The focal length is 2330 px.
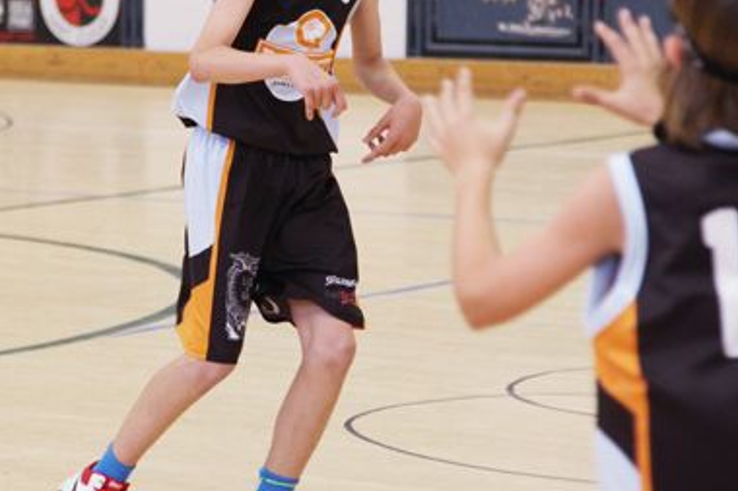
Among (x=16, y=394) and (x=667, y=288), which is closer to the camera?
(x=667, y=288)

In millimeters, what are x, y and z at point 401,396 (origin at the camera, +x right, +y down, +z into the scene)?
(94, 446, 6890)

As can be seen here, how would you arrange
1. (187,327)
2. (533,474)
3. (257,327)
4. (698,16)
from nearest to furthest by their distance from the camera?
(698,16) < (187,327) < (533,474) < (257,327)

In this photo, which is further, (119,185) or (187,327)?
(119,185)

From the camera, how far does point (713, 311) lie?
8.91 feet

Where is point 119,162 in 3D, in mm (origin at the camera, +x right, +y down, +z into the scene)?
(-1380, -461, 12859)

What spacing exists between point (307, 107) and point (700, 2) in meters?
1.96

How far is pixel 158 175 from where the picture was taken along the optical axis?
40.3 ft

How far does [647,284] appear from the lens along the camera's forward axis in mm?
2735

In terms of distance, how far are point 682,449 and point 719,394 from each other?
3.0 inches

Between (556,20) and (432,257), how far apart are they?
22.7 feet

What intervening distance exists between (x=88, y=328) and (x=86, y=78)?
33.9 feet

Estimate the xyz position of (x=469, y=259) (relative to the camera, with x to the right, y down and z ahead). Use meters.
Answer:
(0.12, 0.02, 2.77)

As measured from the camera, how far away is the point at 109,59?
707 inches

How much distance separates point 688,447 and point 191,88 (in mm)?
2507

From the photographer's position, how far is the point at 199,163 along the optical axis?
197 inches

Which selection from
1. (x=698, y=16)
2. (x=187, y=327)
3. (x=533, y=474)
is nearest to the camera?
(x=698, y=16)

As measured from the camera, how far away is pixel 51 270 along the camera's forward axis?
9.24m

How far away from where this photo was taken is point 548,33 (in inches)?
647

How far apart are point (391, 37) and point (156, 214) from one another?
6420 millimetres

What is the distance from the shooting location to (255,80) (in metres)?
4.81

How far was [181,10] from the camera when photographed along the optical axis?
57.2 feet

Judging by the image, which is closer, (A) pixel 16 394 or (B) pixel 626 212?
(B) pixel 626 212
